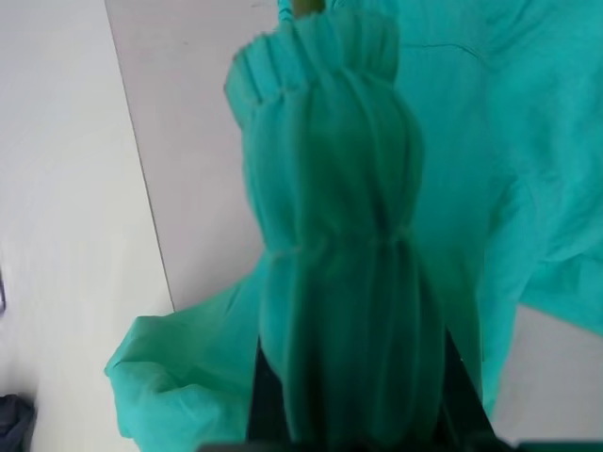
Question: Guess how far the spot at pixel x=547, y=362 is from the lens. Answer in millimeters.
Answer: 164 millimeters.

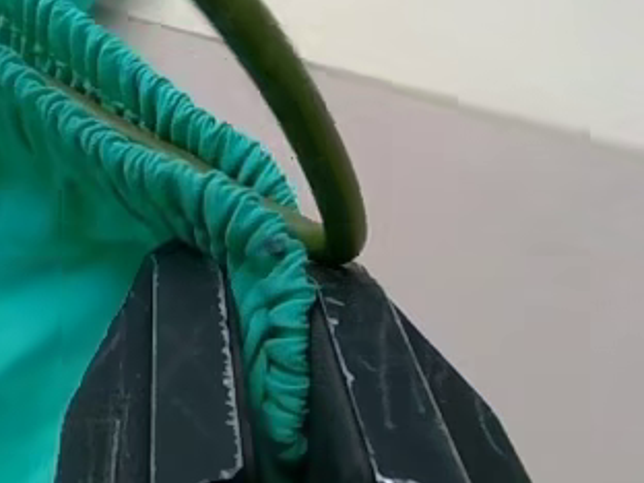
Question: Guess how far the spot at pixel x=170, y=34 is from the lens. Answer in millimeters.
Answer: 345 millimeters.

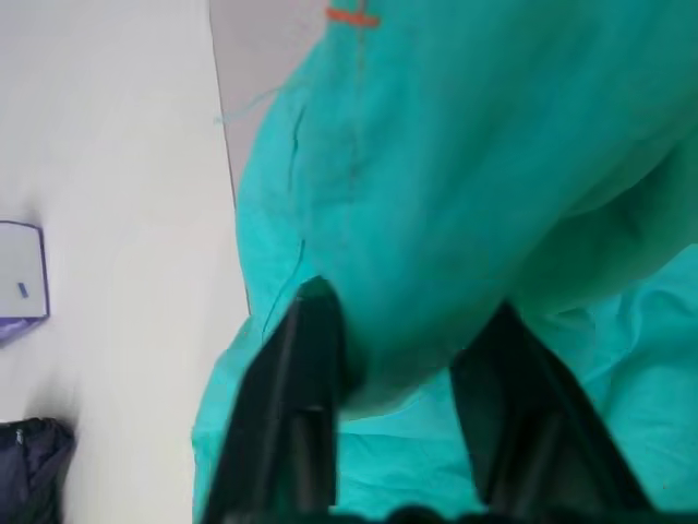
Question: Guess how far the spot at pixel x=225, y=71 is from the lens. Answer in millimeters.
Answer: 298 millimeters.

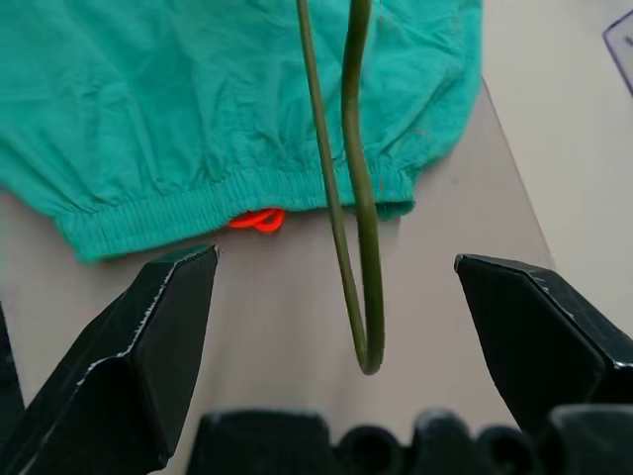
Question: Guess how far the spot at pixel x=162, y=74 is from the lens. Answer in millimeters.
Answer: 238 millimeters.

